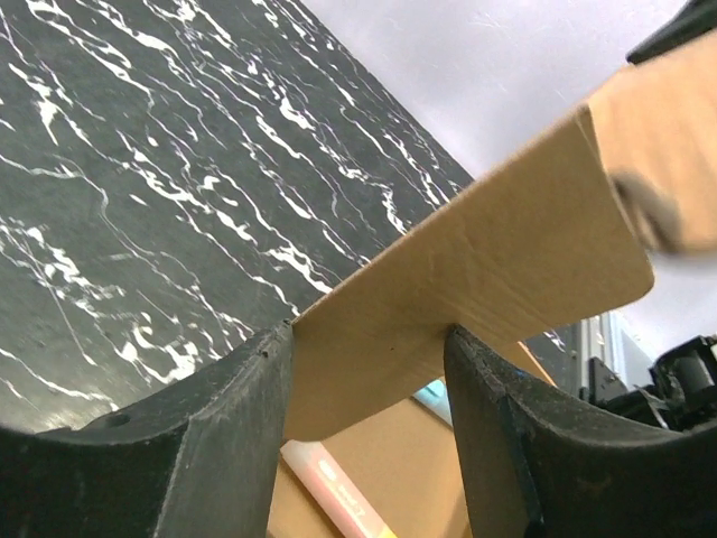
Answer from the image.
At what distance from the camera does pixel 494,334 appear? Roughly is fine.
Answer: 14 centimeters
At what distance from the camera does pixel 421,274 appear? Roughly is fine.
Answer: 13 centimeters
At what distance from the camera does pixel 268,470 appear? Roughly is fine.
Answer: 12 centimeters
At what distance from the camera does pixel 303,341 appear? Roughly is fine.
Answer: 16 centimeters
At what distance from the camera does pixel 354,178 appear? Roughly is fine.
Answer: 50 centimeters
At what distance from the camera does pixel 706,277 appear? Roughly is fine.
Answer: 70 centimeters
